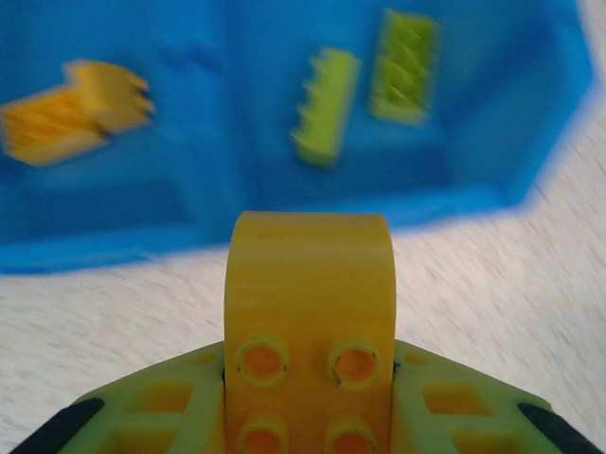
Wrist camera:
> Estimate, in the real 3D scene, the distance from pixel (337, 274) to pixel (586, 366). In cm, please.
approx. 24.8 cm
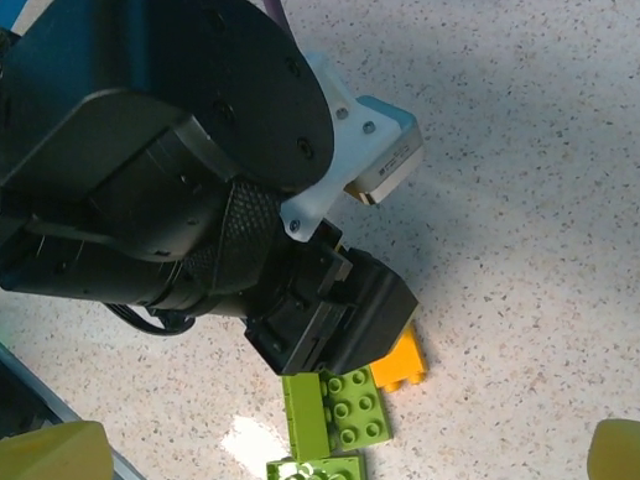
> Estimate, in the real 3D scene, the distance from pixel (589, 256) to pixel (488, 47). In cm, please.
approx. 16.1 cm
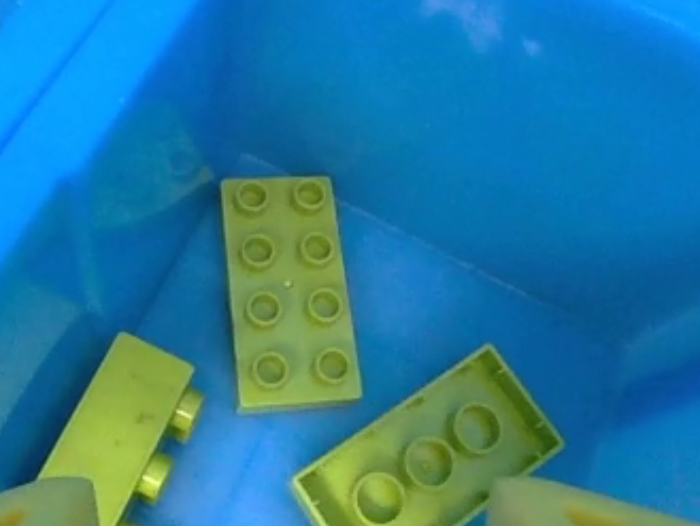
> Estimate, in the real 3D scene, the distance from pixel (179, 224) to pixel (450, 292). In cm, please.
approx. 8.1 cm
